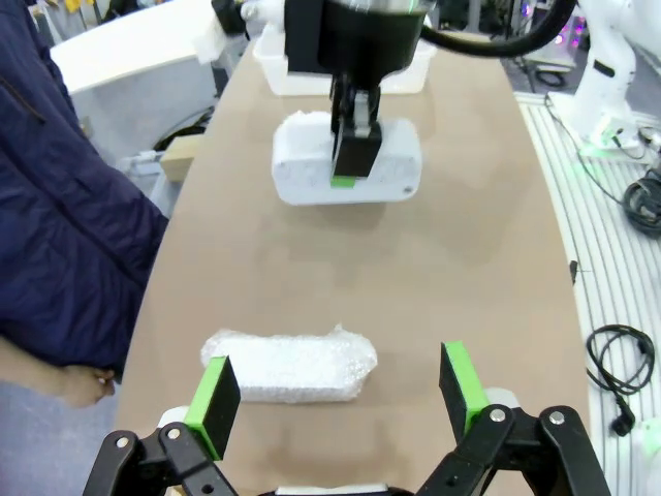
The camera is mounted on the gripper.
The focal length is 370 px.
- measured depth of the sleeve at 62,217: 46.0 cm.
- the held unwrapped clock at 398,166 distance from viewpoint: 32.2 cm.
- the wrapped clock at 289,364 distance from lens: 35.0 cm.
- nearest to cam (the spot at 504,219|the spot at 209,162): The spot at 504,219.
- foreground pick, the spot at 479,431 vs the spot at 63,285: The spot at 479,431.
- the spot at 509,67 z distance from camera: 215.6 cm.
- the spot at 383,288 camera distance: 46.6 cm.
